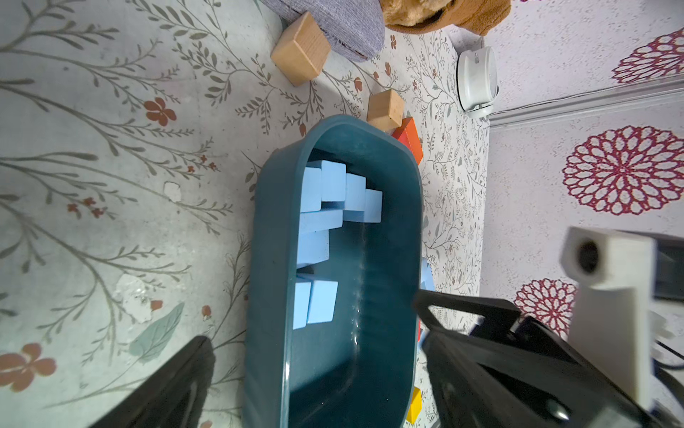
**how much to move the arm left or right and up or down so it lines up with the cube near (302, 48)
Measure in centimetres.**
About 1.6 cm to the left and 10.9 cm up.

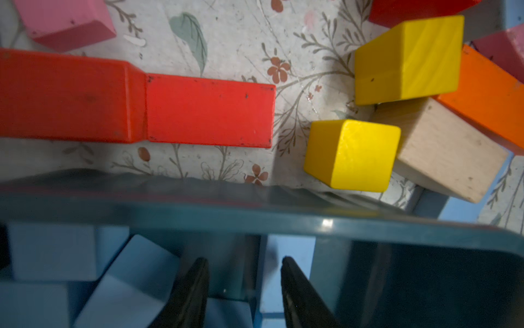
**how much to move the arm left or right and up or down so it lines up with the yellow cube near (352, 148)
Measure in centimetres.**
About 4.3 cm to the right and 5.8 cm up.

